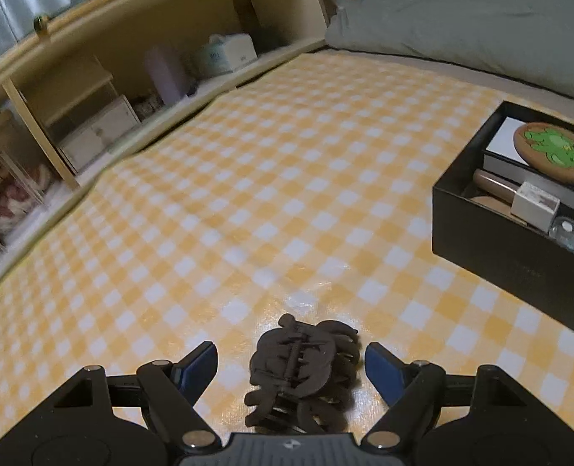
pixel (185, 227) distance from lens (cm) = 32.0
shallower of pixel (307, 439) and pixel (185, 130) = pixel (307, 439)
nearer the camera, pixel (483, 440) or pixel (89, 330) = pixel (483, 440)
